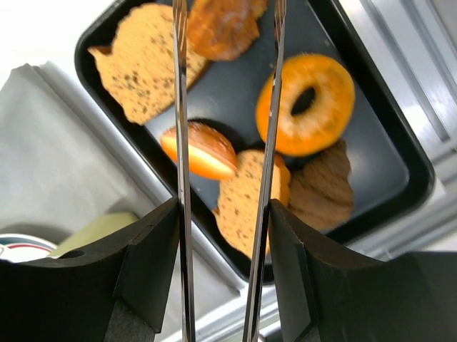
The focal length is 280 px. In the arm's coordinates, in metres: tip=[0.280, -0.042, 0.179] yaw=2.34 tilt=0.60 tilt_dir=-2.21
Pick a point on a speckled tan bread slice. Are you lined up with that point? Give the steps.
Speckled tan bread slice: pixel (239, 203)
Going straight down, the gripper lands at: (247, 145)
Offset right in the picture ≈ -0.005 m
Offset up in the picture ≈ -0.057 m
Picture right, in the arm's axes = (cos(yaw), sin(yaw)) = (cos(2.34), sin(2.34)) = (-0.696, 0.718)
Picture up, in the arm's axes = (-sin(yaw), cos(yaw)) = (-0.718, -0.696)
Move = offset right × picture right + offset up × picture up = -0.005 × (-0.696, 0.718) + (-0.057) × (-0.718, -0.696) = (0.044, 0.036) m
Goal = tip + move = (0.280, -0.042) + (0.044, 0.036) = (0.324, -0.006) m
Distance to move = √(0.044² + 0.036²) = 0.057 m
Lined up (within 0.02 m)? 0.057 ≥ 0.02, so no
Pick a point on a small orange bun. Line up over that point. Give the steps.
Small orange bun: pixel (196, 151)
Going straight down, the gripper lands at: (247, 145)
Offset right in the picture ≈ -0.044 m
Offset up in the picture ≈ 0.004 m
Picture right, in the arm's axes = (cos(yaw), sin(yaw)) = (cos(2.34), sin(2.34)) = (-0.696, 0.718)
Picture up, in the arm's axes = (-sin(yaw), cos(yaw)) = (-0.718, -0.696)
Move = offset right × picture right + offset up × picture up = -0.044 × (-0.696, 0.718) + 0.004 × (-0.718, -0.696) = (0.028, -0.034) m
Goal = tip + move = (0.280, -0.042) + (0.028, -0.034) = (0.308, -0.076) m
Distance to move = √(0.028² + (-0.034)²) = 0.044 m
Lined up before moving (within 0.02 m)? 0.044 ≥ 0.02, so no
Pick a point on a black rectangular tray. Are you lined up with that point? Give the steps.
Black rectangular tray: pixel (378, 164)
Going straight down, the gripper lands at: (247, 145)
Offset right in the picture ≈ 0.141 m
Offset up in the picture ≈ -0.018 m
Picture right, in the arm's axes = (cos(yaw), sin(yaw)) = (cos(2.34), sin(2.34)) = (-0.696, 0.718)
Picture up, in the arm's axes = (-sin(yaw), cos(yaw)) = (-0.718, -0.696)
Move = offset right × picture right + offset up × picture up = 0.141 × (-0.696, 0.718) + (-0.018) × (-0.718, -0.696) = (-0.085, 0.114) m
Goal = tip + move = (0.280, -0.042) + (-0.085, 0.114) = (0.195, 0.072) m
Distance to move = √((-0.085)² + 0.114²) = 0.142 m
Lined up (within 0.02 m)? 0.142 ≥ 0.02, so no
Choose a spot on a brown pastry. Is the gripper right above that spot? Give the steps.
Brown pastry: pixel (221, 25)
Going straight down, the gripper lands at: (247, 145)
Offset right in the picture ≈ -0.019 m
Offset up in the picture ≈ 0.110 m
Picture right, in the arm's axes = (cos(yaw), sin(yaw)) = (cos(2.34), sin(2.34)) = (-0.696, 0.718)
Picture up, in the arm's axes = (-sin(yaw), cos(yaw)) = (-0.718, -0.696)
Move = offset right × picture right + offset up × picture up = -0.019 × (-0.696, 0.718) + 0.110 × (-0.718, -0.696) = (-0.066, -0.090) m
Goal = tip + move = (0.280, -0.042) + (-0.066, -0.090) = (0.214, -0.132) m
Distance to move = √((-0.066)² + (-0.090)²) = 0.112 m
Lined up (within 0.02 m)? 0.112 ≥ 0.02, so no
